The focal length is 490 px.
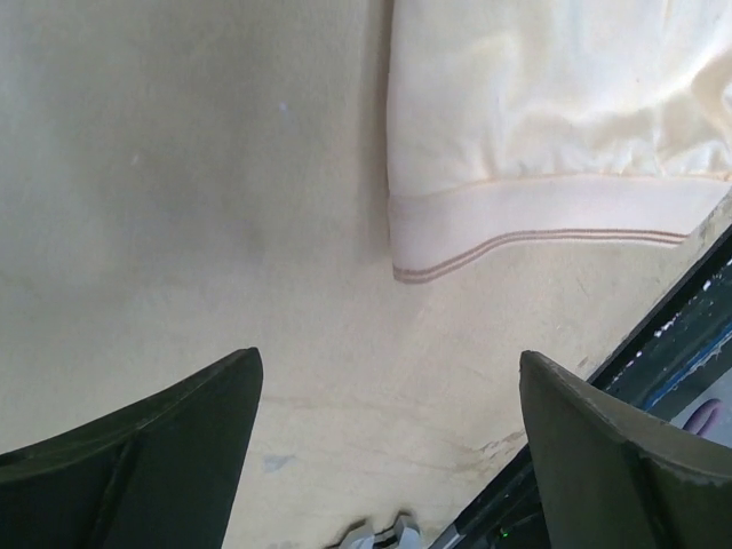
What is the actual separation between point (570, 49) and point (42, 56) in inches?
5.82

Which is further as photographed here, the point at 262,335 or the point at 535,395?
the point at 262,335

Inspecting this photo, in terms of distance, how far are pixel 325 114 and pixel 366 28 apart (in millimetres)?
27

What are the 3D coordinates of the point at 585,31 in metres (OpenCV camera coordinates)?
(0.071, -0.079, 0.153)

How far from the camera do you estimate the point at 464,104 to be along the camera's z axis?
0.483 ft

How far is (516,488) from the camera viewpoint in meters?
0.38

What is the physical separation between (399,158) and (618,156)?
0.09 meters

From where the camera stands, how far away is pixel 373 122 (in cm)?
15.8

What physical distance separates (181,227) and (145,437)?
90 mm

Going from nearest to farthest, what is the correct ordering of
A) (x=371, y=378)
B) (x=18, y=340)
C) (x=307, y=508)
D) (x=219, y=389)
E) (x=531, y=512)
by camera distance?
(x=219, y=389)
(x=18, y=340)
(x=371, y=378)
(x=307, y=508)
(x=531, y=512)

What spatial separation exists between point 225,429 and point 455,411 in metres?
0.19

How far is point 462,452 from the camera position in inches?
12.60

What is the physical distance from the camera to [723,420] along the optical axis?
406 mm

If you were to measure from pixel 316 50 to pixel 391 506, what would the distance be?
0.994 feet

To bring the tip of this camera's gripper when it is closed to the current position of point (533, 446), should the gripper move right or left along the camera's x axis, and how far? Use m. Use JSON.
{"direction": "right", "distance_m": 0.037}

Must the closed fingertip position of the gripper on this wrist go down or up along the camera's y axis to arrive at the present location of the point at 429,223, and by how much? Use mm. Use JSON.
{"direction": "up", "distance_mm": 42}

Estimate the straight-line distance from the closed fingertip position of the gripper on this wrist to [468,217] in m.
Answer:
0.06

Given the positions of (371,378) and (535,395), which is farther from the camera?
(371,378)

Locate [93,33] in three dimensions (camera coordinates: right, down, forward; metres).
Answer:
(-0.065, -0.058, 0.124)

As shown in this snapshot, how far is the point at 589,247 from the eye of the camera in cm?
22.4

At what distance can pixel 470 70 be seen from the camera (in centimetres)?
14.3

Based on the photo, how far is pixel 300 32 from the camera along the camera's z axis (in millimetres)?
135

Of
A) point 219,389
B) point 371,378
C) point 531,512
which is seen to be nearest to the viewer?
point 219,389

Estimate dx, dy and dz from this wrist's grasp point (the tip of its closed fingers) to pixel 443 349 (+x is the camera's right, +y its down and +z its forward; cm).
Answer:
(3.2, 1.2, 9.5)

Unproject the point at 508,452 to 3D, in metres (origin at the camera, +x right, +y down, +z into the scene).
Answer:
(0.101, 0.126, 0.340)

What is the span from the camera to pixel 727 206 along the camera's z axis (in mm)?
233

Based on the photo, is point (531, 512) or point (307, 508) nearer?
point (307, 508)
